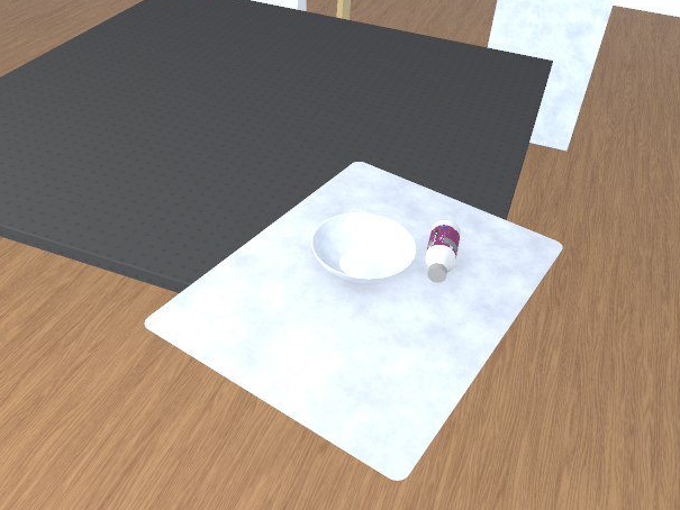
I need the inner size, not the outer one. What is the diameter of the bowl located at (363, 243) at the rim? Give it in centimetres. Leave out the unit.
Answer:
16.5
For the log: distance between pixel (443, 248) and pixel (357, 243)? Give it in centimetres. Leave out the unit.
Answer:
15.0
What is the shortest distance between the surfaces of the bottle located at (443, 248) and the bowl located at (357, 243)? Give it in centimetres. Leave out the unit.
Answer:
2.1
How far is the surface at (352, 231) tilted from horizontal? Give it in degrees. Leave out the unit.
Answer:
39
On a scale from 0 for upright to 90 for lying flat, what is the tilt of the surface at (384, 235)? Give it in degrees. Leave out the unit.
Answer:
49
